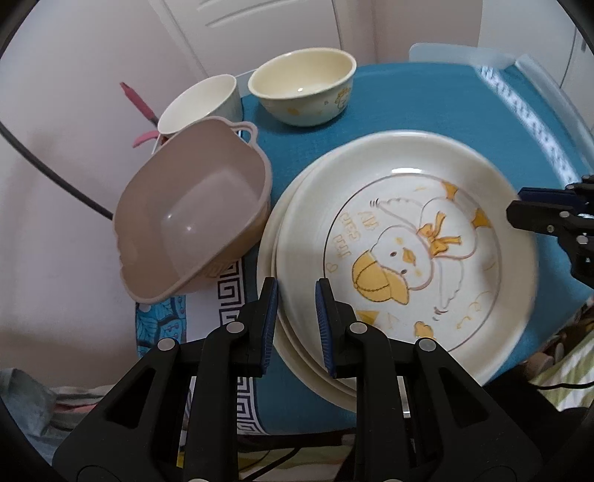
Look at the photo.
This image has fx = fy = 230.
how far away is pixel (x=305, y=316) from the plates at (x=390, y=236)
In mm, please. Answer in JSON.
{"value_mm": 86}
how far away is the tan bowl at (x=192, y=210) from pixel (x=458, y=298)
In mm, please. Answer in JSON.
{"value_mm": 268}
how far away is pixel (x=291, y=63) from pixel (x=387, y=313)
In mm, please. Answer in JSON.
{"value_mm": 304}
